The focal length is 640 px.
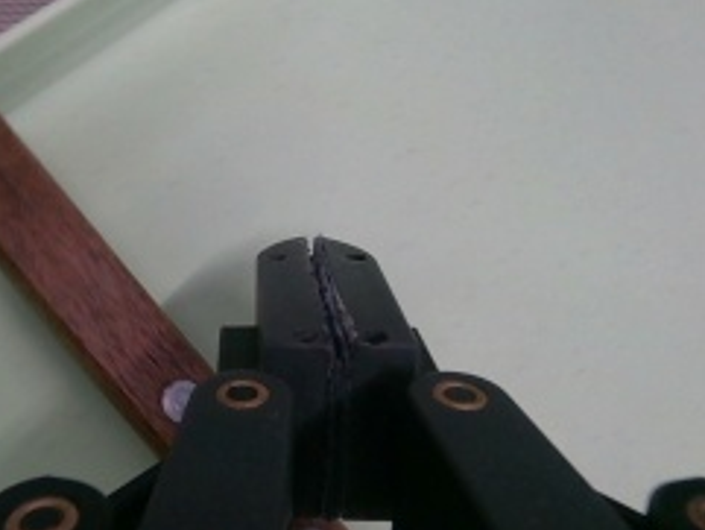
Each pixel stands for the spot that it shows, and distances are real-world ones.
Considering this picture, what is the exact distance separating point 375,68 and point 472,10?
0.116 feet

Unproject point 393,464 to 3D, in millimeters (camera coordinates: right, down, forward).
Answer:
(5, 24, 79)

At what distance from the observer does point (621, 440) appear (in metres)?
0.131

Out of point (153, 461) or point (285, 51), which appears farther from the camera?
point (285, 51)

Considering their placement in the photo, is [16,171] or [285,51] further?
[285,51]

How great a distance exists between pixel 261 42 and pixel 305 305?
7.8 cm

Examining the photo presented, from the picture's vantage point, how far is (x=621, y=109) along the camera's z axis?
16.6 cm

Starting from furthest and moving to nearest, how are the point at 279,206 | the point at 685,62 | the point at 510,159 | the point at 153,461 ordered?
1. the point at 685,62
2. the point at 510,159
3. the point at 279,206
4. the point at 153,461

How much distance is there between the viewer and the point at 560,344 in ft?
0.441

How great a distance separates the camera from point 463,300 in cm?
13.1

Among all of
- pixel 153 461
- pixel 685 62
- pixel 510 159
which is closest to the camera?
pixel 153 461

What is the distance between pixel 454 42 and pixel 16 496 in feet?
0.452

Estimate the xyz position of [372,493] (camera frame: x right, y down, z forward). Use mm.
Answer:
(2, 28, 81)

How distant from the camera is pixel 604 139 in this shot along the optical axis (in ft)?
0.525

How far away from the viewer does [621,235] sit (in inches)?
5.92

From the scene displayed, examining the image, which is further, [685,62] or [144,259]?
[685,62]

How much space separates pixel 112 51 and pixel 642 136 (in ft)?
0.412

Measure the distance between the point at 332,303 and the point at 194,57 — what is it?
73mm

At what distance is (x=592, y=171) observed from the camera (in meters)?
0.155

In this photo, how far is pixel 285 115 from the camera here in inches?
5.23

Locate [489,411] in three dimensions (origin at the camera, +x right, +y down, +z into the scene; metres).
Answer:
(0.014, 0.016, 0.071)

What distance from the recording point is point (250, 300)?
4.55 inches

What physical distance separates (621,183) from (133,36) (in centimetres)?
11.5
